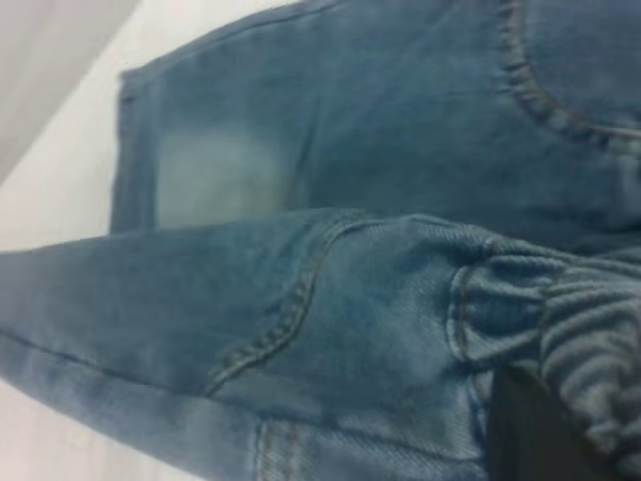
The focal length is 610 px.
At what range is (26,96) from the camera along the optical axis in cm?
71.5

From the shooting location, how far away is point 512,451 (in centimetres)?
10.6

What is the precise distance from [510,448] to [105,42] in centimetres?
60.7

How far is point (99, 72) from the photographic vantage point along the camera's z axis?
0.582 m

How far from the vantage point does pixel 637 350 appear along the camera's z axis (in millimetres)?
115

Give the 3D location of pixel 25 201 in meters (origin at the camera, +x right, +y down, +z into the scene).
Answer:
(-0.347, -0.054, 0.737)

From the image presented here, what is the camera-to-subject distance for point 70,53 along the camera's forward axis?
2.120ft

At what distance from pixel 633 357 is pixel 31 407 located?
68.2 cm

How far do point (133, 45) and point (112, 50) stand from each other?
42mm

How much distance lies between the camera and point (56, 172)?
66.1cm

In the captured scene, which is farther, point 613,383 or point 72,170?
point 72,170

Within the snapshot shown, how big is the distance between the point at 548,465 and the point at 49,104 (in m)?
0.743

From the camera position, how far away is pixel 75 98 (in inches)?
24.69

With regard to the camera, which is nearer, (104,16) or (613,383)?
(613,383)

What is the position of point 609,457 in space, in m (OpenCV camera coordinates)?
(0.054, 0.039, 0.113)

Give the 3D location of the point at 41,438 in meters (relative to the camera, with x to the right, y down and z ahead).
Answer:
(-0.287, 0.201, 0.645)

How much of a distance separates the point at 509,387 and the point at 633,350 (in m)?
0.024

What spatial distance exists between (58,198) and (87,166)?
8.4 centimetres

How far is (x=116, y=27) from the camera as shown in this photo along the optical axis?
596 millimetres

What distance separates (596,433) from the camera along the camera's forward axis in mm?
118
